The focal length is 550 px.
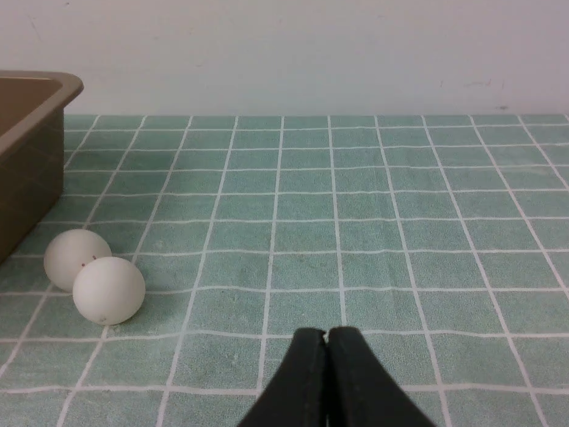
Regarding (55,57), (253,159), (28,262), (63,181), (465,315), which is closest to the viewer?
(465,315)

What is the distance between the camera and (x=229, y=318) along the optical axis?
34.0 cm

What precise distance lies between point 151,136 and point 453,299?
1.134 ft

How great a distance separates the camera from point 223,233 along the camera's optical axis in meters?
0.41

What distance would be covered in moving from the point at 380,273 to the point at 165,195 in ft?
0.65

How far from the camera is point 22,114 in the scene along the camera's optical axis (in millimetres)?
455

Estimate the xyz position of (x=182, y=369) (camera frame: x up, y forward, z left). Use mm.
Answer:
(-86, 308, 56)

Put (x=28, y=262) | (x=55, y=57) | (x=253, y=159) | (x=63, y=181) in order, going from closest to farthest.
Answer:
1. (x=28, y=262)
2. (x=63, y=181)
3. (x=253, y=159)
4. (x=55, y=57)

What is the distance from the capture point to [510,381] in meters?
0.29

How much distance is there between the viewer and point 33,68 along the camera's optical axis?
582mm

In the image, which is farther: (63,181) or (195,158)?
(195,158)

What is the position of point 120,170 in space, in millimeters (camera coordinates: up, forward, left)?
(39, 503, 146)

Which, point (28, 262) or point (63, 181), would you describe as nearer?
point (28, 262)

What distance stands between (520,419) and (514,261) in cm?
13.0

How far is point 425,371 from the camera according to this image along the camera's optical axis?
299 millimetres

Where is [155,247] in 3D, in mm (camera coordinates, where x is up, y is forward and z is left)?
(-24, 406, 93)

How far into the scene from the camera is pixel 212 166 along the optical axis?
503mm

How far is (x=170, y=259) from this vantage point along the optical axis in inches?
15.48

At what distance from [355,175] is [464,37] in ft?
0.61

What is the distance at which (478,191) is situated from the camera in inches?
17.65

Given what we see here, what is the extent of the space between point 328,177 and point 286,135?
0.09 m

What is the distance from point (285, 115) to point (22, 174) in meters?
0.28
